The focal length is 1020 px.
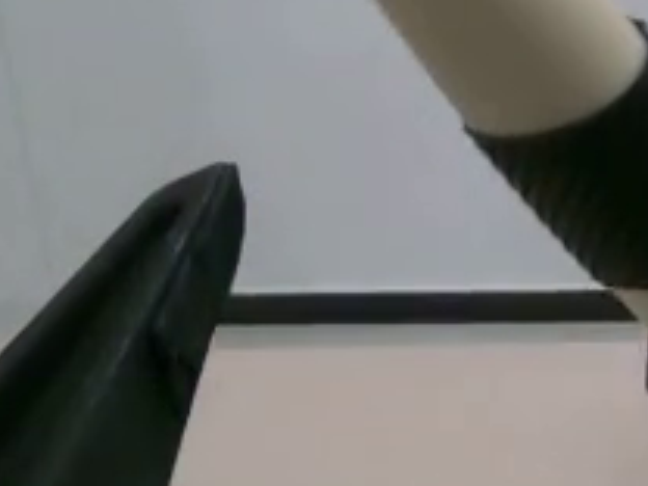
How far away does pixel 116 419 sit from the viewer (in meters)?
0.099

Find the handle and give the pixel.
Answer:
(503,7)

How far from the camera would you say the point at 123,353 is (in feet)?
0.334

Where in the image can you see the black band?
(612, 179)

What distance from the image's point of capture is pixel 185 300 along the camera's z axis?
115 millimetres

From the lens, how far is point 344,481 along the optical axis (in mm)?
737

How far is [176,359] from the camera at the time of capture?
4.37 inches
